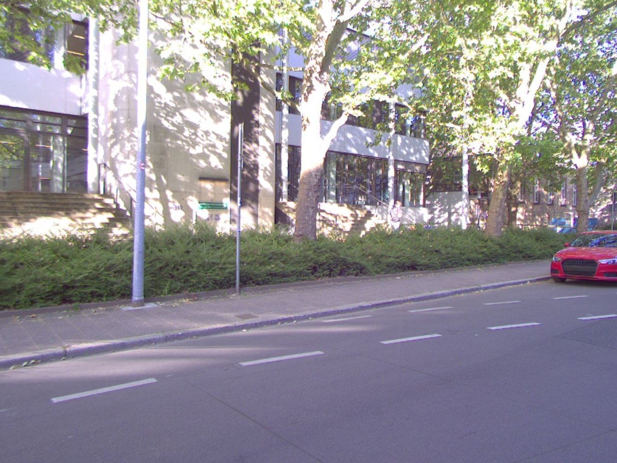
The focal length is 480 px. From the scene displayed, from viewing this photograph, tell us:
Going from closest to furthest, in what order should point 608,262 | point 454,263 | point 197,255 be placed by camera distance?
point 197,255 < point 608,262 < point 454,263

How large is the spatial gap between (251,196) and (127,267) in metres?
10.8

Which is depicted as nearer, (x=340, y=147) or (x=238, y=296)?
(x=238, y=296)

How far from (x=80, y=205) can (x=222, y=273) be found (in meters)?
8.20

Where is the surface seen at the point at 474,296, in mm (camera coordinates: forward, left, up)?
(10373, -3583, -1340)

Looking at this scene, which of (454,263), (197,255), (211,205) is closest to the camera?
(197,255)

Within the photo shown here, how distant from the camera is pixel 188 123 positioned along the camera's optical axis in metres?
17.3

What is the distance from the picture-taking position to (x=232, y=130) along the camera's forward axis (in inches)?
730

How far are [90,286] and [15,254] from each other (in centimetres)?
134

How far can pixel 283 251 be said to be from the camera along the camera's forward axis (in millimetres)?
10871

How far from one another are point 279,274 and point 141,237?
302cm

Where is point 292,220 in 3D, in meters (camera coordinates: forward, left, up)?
(13.16, 0.46, 0.30)

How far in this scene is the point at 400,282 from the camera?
11409mm

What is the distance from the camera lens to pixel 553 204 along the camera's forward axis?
178ft

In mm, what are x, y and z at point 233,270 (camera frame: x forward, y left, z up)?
(9513, 1493, -753)

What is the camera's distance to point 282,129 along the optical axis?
21321 mm

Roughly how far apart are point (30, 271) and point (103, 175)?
31.6ft

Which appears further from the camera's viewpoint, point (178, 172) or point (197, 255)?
point (178, 172)

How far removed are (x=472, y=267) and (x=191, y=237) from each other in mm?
8911

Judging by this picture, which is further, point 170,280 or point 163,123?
point 163,123

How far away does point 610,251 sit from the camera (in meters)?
12.2

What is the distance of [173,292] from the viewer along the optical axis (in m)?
8.62

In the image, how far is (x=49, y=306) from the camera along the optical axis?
7255 millimetres
